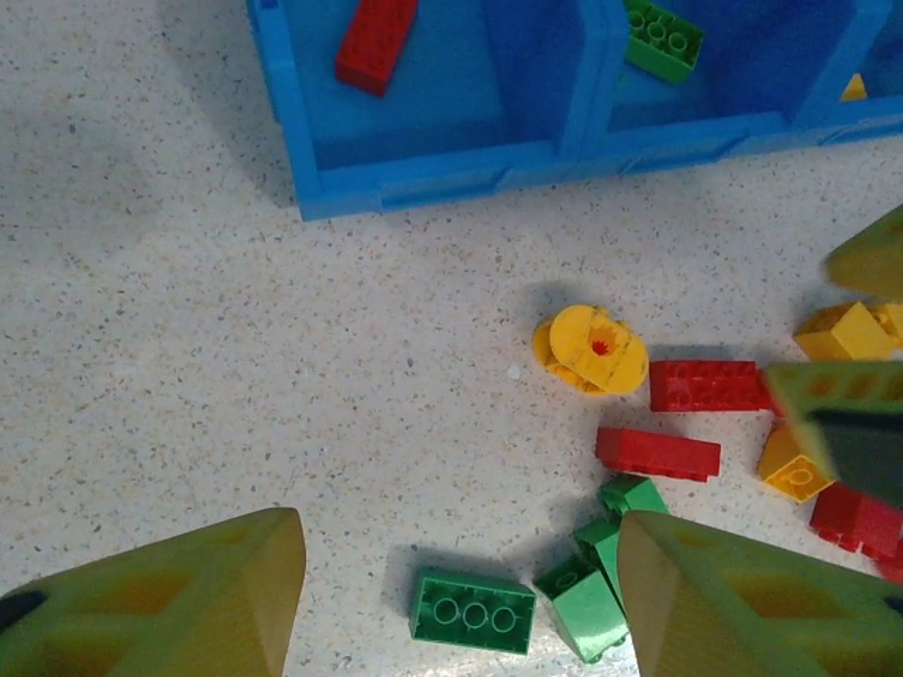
### If a person looks straight into the lens, is the green lego seen at [462, 610] on their right side relative to the yellow brick seen at [841, 332]? Answer in JSON.
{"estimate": "yes"}

### If the green brick seen at [590, 619] tows the yellow brick seen at [841, 332] behind it, which way is the pair heading in the image, left or right? Answer in JSON.
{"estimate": "left"}

### Suppose the gripper picks items starting from the bottom of the frame and working up. Which of the green lego seen at [462, 610] or the yellow brick seen at [841, 332] does it pick first? Answer in JSON.
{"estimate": "the green lego"}

### If the photo is cropped starting at the upper edge, would the green lego seen at [462, 610] be removed before the yellow brick seen at [841, 332]? Answer in JSON.
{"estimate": "no"}

